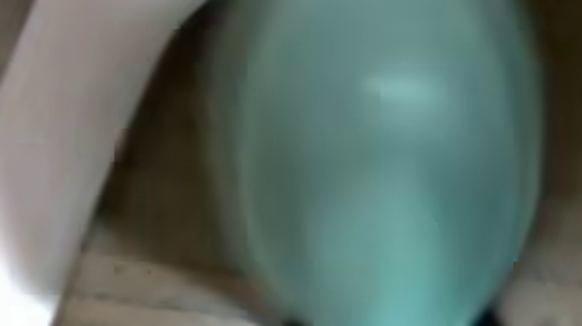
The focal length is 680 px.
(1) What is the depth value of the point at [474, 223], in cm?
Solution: The camera sees the point at [474, 223] at a depth of 7.8 centimeters.
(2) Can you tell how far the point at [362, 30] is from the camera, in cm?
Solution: The distance from the camera to the point at [362, 30] is 6.8 centimeters.
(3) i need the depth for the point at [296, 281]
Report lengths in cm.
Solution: From the viewpoint of this photo, the point at [296, 281] is 8.4 centimeters away.
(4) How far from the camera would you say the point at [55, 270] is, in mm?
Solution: The estimated depth of the point at [55, 270] from the camera is 93 millimeters.
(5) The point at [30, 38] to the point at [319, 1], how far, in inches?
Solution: distance from the point at [30, 38] to the point at [319, 1] is roughly 1.3 inches
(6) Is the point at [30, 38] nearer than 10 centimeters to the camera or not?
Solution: yes
